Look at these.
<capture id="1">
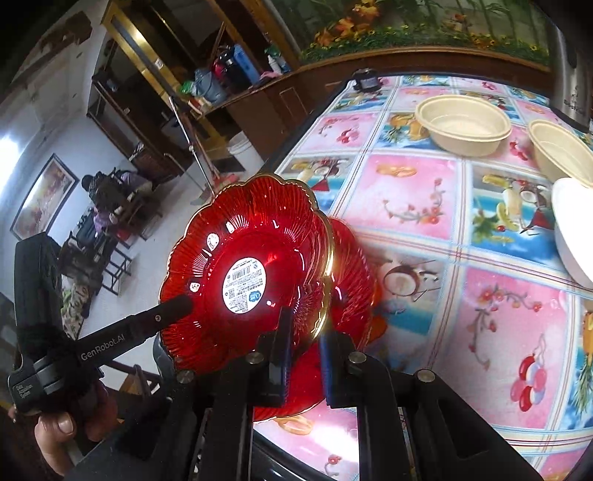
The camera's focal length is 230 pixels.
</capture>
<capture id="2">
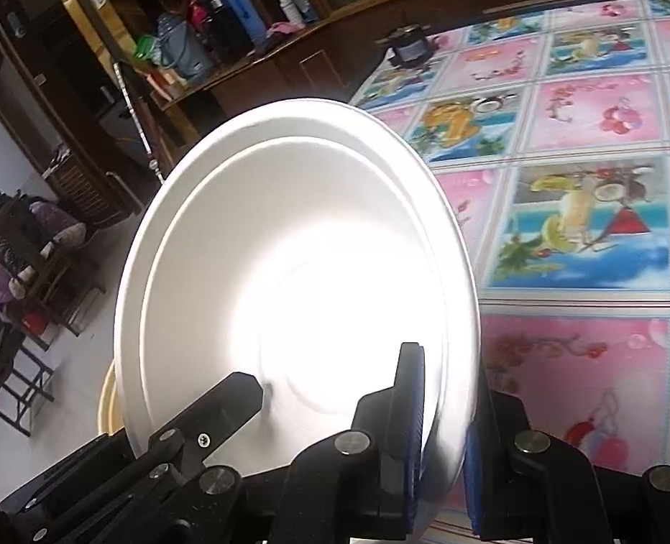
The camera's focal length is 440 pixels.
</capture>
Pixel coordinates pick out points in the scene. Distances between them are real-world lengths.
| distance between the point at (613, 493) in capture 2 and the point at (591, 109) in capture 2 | 40.2cm |
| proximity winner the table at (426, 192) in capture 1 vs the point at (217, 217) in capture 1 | The point at (217, 217) in capture 1 |
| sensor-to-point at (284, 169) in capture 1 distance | 38.2cm |
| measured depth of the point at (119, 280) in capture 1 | 244.7cm |
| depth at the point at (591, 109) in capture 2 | 35.1cm |
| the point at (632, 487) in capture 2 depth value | 6.1cm |
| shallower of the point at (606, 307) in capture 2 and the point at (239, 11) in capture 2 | The point at (606, 307) in capture 2 |
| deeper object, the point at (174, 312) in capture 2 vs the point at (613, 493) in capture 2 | The point at (174, 312) in capture 2 |
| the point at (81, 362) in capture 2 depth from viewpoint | 244.2cm |
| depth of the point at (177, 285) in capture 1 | 17.6cm |
